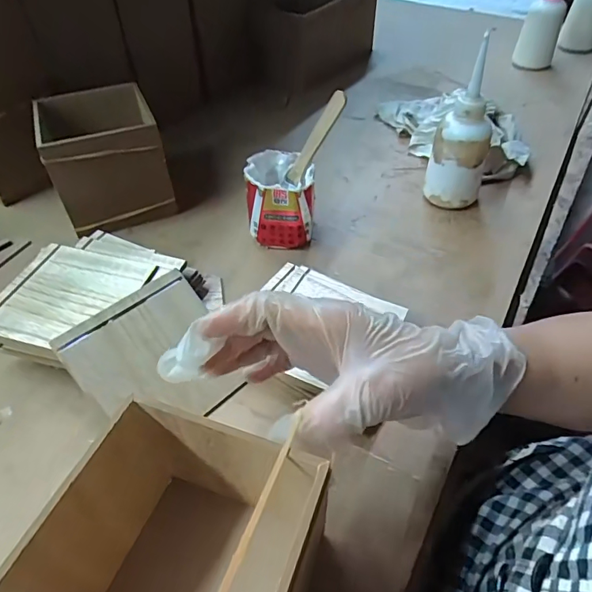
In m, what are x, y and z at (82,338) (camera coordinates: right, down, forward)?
(-0.154, 0.031, 0.324)

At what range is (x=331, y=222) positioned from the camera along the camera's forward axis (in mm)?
504

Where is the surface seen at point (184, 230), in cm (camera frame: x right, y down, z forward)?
(-12.3, -7.3, 49.9)

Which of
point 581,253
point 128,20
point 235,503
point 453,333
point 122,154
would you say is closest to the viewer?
point 453,333

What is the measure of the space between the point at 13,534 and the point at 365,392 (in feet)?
0.833

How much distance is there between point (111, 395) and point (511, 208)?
0.463m

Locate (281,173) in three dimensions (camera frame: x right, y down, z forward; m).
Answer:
(-0.015, -0.129, 0.473)

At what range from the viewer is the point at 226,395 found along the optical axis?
35.5 cm

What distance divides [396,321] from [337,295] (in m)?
0.148

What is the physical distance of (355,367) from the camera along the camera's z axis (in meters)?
0.230

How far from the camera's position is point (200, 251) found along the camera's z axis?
0.475 meters

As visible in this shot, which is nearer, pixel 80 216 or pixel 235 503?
pixel 235 503

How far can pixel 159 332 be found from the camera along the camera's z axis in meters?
0.350

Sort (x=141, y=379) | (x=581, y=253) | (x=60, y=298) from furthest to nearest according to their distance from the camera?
1. (x=581, y=253)
2. (x=60, y=298)
3. (x=141, y=379)

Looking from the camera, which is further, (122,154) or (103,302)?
(122,154)

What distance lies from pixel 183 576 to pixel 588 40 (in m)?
1.041

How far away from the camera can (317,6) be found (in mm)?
726

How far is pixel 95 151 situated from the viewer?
0.429m

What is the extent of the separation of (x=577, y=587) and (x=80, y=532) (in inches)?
9.02

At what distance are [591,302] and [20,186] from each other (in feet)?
4.827

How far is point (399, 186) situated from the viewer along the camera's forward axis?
1.809ft

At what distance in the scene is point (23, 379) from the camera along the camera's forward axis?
0.363m

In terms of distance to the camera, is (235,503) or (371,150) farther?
(371,150)
